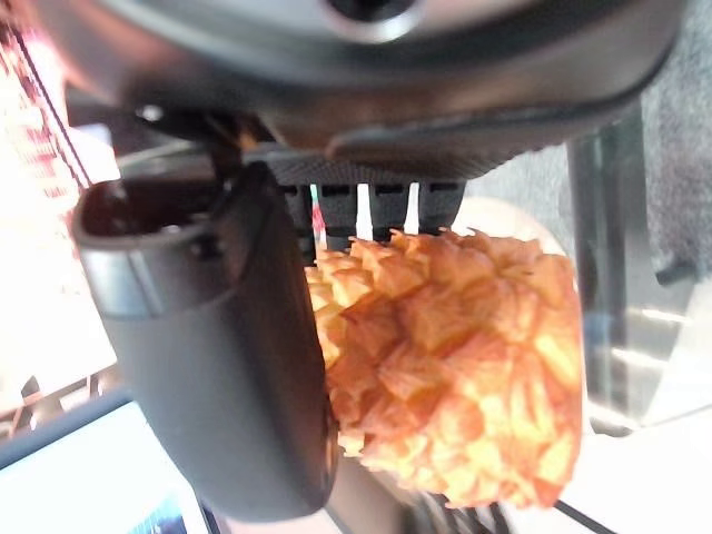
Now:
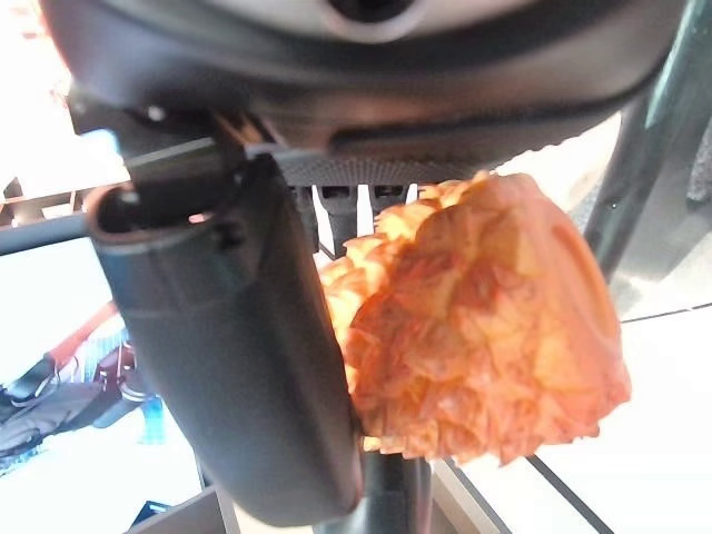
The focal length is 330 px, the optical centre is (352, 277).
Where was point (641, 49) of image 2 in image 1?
on the gripper
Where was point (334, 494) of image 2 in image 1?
on the gripper
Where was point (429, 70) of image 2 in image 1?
on the gripper
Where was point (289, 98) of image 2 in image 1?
on the gripper
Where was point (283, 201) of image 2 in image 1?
on the gripper
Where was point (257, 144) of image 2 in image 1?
on the gripper
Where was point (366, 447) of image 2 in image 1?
on the gripper
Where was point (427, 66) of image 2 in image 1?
on the gripper
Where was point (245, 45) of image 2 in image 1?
on the gripper
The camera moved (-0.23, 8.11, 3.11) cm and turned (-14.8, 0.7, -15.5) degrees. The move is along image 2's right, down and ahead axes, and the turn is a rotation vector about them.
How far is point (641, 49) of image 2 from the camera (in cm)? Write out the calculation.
Match in image 1: it moves with the camera, so can't triangulate
Depth: about 4.3 cm
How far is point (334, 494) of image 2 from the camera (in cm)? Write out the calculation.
Match in image 1: it moves with the camera, so can't triangulate
Depth: about 7.6 cm
